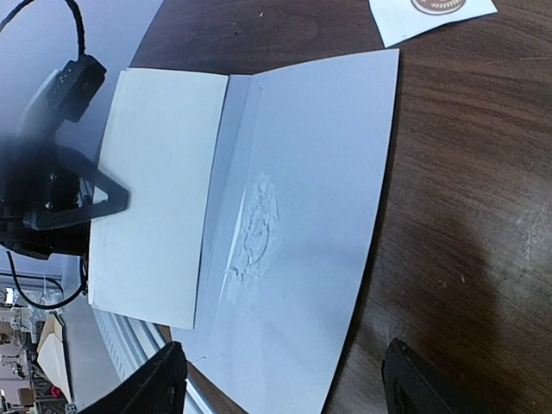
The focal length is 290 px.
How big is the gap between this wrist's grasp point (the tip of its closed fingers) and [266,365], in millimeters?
68

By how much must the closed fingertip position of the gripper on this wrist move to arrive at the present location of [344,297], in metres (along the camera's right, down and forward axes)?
(0.028, -0.012, 0.036)

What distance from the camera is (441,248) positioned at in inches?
4.17

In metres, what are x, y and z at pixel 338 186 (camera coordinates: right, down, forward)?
(0.028, -0.009, 0.140)

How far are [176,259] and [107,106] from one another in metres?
0.444

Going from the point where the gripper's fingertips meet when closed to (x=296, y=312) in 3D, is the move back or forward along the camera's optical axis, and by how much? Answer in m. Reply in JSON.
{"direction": "forward", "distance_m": 0.051}

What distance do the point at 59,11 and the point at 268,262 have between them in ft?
1.913

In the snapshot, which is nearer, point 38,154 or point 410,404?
point 410,404

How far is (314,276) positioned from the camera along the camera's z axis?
140mm

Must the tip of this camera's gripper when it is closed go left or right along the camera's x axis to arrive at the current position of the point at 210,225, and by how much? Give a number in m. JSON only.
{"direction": "left", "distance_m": 0.050}

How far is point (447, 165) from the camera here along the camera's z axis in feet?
0.359

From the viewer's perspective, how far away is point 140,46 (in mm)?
436

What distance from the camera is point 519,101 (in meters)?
0.089

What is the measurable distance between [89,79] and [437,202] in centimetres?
25.1

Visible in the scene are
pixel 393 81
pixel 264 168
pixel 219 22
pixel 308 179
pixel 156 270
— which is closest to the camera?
pixel 393 81

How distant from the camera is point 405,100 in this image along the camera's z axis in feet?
0.410

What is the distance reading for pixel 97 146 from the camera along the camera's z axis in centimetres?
49.3

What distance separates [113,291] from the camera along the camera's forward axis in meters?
0.190

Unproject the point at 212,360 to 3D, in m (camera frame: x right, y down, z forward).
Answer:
(-0.046, 0.106, 0.177)

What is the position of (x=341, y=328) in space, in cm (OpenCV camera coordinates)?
(2.8, 5.7, 12.6)

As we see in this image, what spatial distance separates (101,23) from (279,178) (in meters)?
0.530

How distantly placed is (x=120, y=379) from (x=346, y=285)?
0.320 m

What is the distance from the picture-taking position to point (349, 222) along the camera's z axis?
0.134 m

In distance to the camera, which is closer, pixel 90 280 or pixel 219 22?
pixel 90 280

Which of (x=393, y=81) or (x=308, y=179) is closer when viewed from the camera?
(x=393, y=81)

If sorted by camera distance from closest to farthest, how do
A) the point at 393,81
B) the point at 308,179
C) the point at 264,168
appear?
the point at 393,81 → the point at 308,179 → the point at 264,168

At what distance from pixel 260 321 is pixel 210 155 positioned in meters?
0.118
